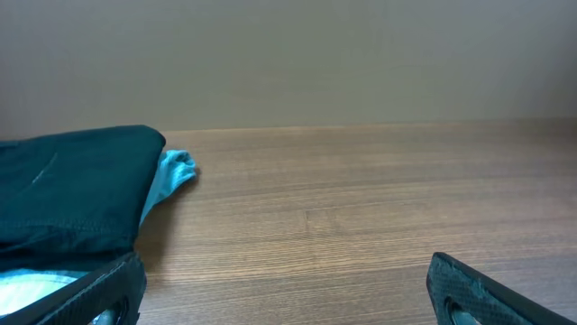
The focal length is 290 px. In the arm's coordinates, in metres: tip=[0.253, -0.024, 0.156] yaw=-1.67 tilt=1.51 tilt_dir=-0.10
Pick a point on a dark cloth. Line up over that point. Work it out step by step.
Dark cloth: at (77, 175)
Spot straight below the gripper: below the image
Offset right in the image ≈ -0.251 m
Offset up in the image ≈ 0.226 m
Image right, in the arm's axes = (cos(yaw), sin(yaw)) = (cos(-1.67), sin(-1.67)) = (-0.099, -0.995)
Image up, in the arm's axes = (-sin(yaw), cos(yaw)) = (0.995, -0.099)
Move = offset right * image right + offset up * image up = -0.251 * (-0.099, -0.995) + 0.226 * (0.995, -0.099) = (0.250, 0.227) m
Goal = tip + move = (0.253, -0.024) + (0.250, 0.227) = (0.503, 0.203) m
Length of the move = sqrt(0.250^2 + 0.227^2) = 0.338 m
Lined up before the move (within 0.02 m)? 0.338 >= 0.02, so no
